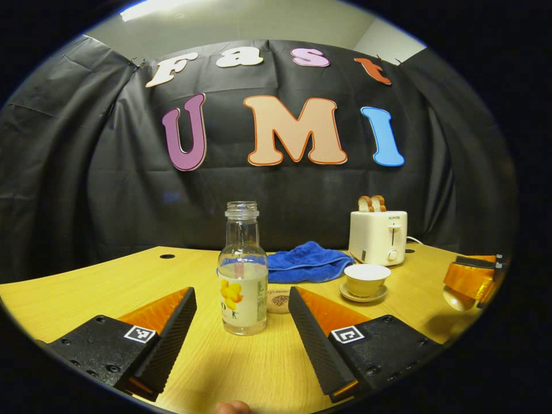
> Quick one: the spot at x=286, y=308 nearer the lens than the spot at x=203, y=145?
yes
> Range to the spot at x=201, y=123 (cm)?
about 57.6 centimeters
> What's the depth of the spot at x=245, y=192 in this frame (cm)?
about 60.5 centimeters
> So how far away from us is the spot at x=283, y=152 in this picture (cm)?
about 58.7 centimeters
> Where along the depth axis is the spot at x=309, y=148, counting from the camera (cm)?
about 58.3 centimeters
> What's the distance to the spot at x=372, y=108 from the camera position (cm)?
about 56.0 centimeters
